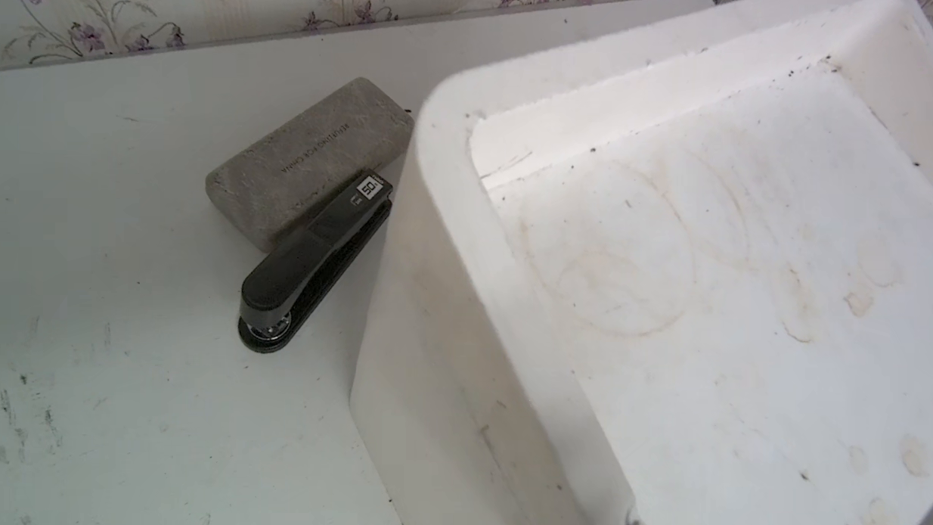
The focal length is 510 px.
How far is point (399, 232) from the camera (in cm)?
14.9
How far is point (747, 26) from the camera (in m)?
0.188
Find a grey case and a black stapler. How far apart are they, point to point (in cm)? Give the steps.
Grey case: at (302, 158), depth ≈ 38.9 cm
Black stapler: at (310, 263), depth ≈ 33.7 cm
Difference across the image ≈ 8.1 cm
Depth difference = 38.9 - 33.7 = 5.2 cm
Total distance = √(difference across the image² + depth difference²) = √(8.1² + 5.2²) = 9.6 cm
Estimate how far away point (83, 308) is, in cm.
33.6
